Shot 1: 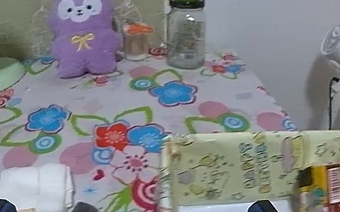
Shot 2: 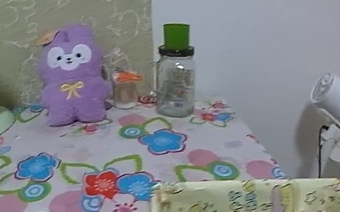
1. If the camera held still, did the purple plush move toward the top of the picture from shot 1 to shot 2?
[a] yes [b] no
b
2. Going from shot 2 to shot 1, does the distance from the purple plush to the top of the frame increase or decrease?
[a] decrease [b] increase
a
